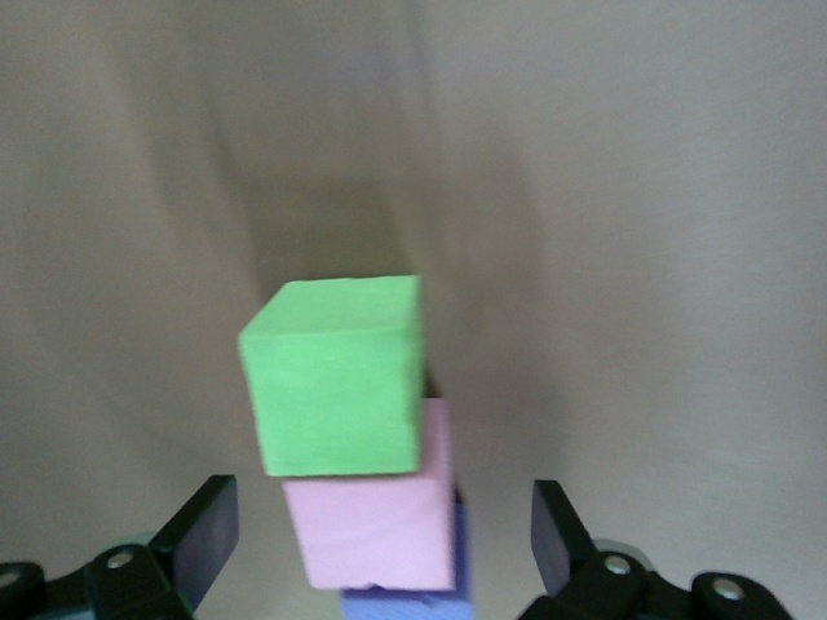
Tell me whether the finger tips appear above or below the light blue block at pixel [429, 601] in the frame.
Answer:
above
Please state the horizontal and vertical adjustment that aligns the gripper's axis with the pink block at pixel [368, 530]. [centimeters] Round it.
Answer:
left 1 cm, down 3 cm
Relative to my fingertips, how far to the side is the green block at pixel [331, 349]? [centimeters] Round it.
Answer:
left 2 cm
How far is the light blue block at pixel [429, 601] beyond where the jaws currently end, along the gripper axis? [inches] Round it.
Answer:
2 in
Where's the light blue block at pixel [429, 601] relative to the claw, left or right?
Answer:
right
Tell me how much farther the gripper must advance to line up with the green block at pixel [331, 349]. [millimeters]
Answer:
10 mm
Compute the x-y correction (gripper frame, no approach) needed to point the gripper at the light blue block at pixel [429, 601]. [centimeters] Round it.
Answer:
right 2 cm, down 7 cm
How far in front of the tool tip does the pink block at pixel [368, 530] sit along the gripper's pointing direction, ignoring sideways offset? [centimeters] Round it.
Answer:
4 cm
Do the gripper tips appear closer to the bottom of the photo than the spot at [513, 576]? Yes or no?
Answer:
no
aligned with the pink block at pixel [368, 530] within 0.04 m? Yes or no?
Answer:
yes
